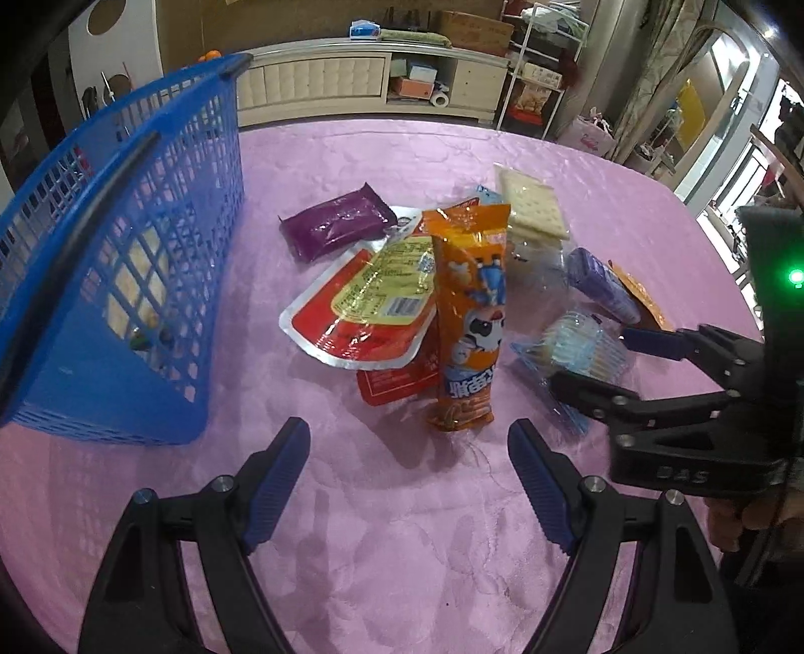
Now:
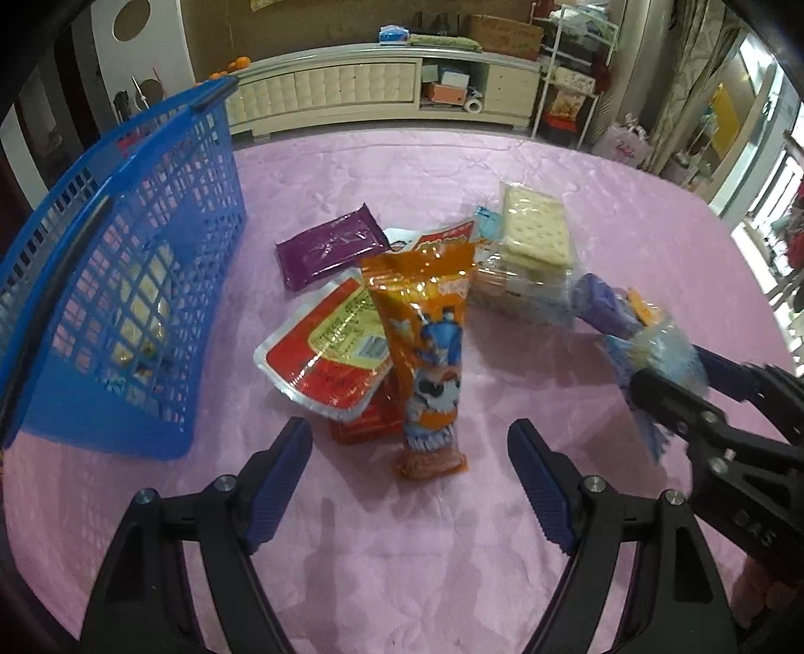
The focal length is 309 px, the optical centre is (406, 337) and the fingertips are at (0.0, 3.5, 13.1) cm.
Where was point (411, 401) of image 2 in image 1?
[460, 343]
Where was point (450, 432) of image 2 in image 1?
[492, 373]
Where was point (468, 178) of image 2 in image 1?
[456, 164]
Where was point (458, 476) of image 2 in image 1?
[488, 425]
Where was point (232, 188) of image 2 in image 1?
[236, 168]
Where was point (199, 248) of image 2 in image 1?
[211, 223]
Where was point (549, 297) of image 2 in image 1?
[550, 263]
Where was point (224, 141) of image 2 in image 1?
[234, 117]
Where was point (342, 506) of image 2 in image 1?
[380, 465]
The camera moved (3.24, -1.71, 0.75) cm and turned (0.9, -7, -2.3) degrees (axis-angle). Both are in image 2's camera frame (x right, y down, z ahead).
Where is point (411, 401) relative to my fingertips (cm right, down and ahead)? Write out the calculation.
Match in image 1: (460, 343)
Lens distortion: small
With the camera's turn undone = (460, 343) rotated by (-0.9, 7, 2.3) degrees = (500, 351)
Parallax in x = 500 - 411 = 89 px
Pixels from centre = 500 - 406 = 94 px
Depth = (focal length × move right - pixels from centre × move ahead) / parallax = (309 × 3.24 - 94 × 0.75) / 89 = (1001.16 - 70.5) / 89 = 930.66 / 89 = 10.5 cm
Right of the camera = (x - centre x) × depth / focal length = (411 - 406) × 10.5 / 309 = 0.2 cm
Down from the camera = (y - centre y) × depth / focal length = (401 - 337) × 10.5 / 309 = 2.2 cm
From the fingertips = (right, down, depth) - fingertips = (0.2, 2.2, 10.5) - (0.0, 3.5, 13.1) = (0.2, -1.3, -2.6) cm
Between the fingers? no
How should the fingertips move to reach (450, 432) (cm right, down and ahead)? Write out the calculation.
Match in image 1: (492, 373)
Lens distortion: small
With the camera's turn undone = (492, 373) rotated by (-0.9, 7, 2.3) degrees = (533, 384)
Parallax in x = 533 - 450 = 83 px
Pixels from centre = 533 - 406 = 127 px
Depth = (focal length × move right - pixels from centre × move ahead) / parallax = (309 × 3.24 - 127 × 0.75) / 83 = (1001.16 - 95.25) / 83 = 905.91 / 83 = 10.9 cm
Right of the camera ≈ 1.6 cm
Down from the camera ≈ 3.5 cm
From the fingertips = (right, down, depth) - fingertips = (1.6, 3.5, 10.9) - (0.0, 3.5, 13.1) = (1.6, 0.0, -2.2) cm
Between the fingers? yes
